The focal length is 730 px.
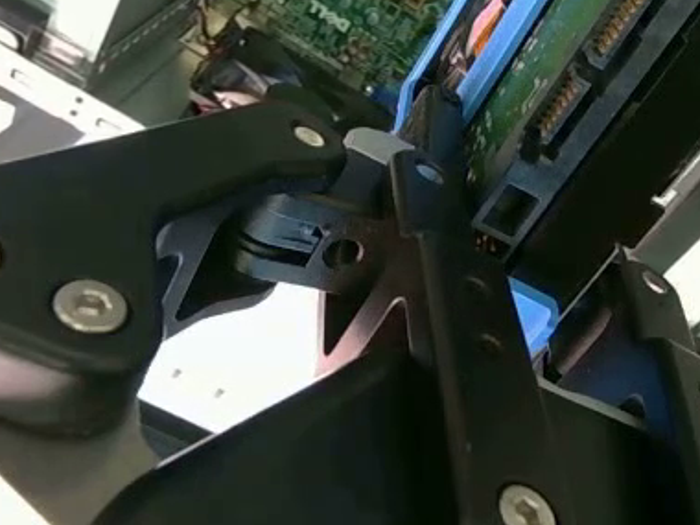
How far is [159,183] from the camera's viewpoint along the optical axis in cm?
9.0

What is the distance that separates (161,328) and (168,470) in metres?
0.014

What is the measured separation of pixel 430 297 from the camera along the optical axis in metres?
0.087

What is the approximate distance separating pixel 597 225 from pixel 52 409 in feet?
0.320

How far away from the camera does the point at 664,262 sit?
309mm

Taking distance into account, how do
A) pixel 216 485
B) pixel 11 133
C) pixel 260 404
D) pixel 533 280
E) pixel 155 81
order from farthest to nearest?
pixel 260 404 → pixel 11 133 → pixel 155 81 → pixel 533 280 → pixel 216 485

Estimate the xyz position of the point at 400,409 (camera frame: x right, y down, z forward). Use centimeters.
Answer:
(0.6, 1.6, 8.1)

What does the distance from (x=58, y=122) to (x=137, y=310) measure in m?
0.418

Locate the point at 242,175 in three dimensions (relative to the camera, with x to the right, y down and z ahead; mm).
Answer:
(-14, -12, 99)

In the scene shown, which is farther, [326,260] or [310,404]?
[326,260]

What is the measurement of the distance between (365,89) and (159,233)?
37.9 cm

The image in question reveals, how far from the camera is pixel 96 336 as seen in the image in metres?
0.070

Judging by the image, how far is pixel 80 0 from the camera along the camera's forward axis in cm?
30.5

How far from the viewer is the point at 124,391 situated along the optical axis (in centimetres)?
7.1

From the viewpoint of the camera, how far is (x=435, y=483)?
0.070 m

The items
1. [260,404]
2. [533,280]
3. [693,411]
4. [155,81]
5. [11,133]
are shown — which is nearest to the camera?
[693,411]

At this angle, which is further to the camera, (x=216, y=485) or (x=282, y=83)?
(x=282, y=83)

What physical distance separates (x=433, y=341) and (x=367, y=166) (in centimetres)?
4.8

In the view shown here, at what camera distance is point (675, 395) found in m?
0.091

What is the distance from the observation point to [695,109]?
0.387 feet

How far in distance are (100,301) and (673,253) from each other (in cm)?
28.5

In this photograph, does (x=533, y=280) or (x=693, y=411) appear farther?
(x=533, y=280)

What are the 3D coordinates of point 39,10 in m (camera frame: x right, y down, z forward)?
(-0.127, -0.105, 0.311)
